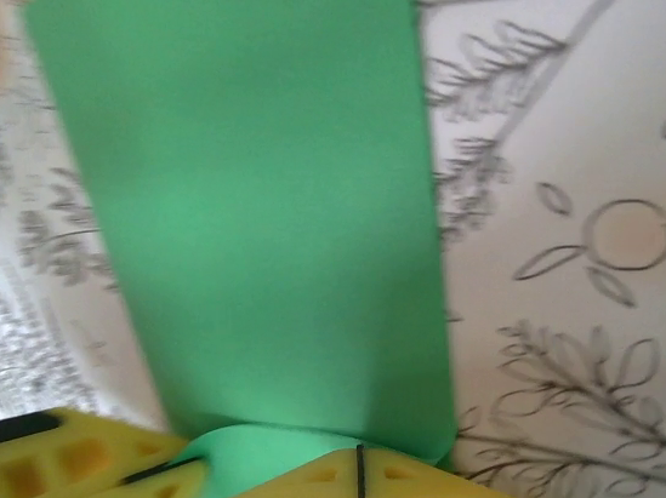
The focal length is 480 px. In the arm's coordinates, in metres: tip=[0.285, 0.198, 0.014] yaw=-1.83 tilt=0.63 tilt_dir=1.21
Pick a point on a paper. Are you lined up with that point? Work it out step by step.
Paper: at (255, 218)
Where the gripper would land, going straight down: (370, 461)
Error right in the image ~ -0.025 m
Error up in the image ~ 0.047 m
Image right, in the arm's axes = (cos(yaw), sin(yaw)) = (cos(-1.83), sin(-1.83)) = (-0.256, -0.967)
Image up, in the arm's axes = (-sin(yaw), cos(yaw)) = (0.967, -0.256)
Move = error right * image right + error up * image up = -0.025 * (-0.256, -0.967) + 0.047 * (0.967, -0.256) = (0.052, 0.012) m
Target = tip + move = (0.285, 0.198) + (0.052, 0.012) = (0.337, 0.210) m
Length of the move = sqrt(0.052**2 + 0.012**2) = 0.053 m
Lined up (within 0.02 m)? 0.053 >= 0.02, so no
